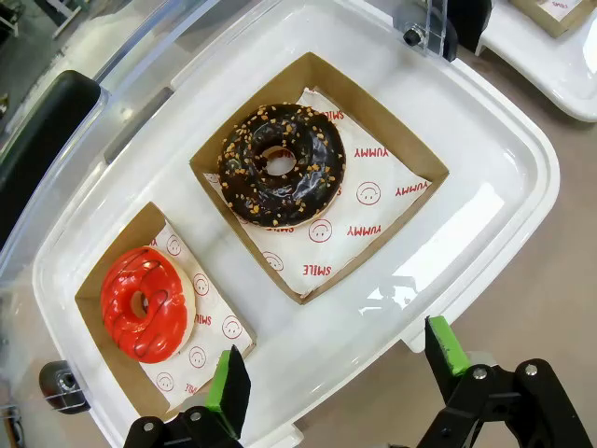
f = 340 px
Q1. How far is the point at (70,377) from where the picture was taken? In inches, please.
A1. 9.8 inches

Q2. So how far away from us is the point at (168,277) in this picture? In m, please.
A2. 0.236 meters

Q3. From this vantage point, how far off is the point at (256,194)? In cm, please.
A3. 22.7 centimeters

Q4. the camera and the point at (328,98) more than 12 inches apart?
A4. nope

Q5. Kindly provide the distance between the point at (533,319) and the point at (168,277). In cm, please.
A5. 27.8 centimeters

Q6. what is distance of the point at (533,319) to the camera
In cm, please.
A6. 20.6 centimeters

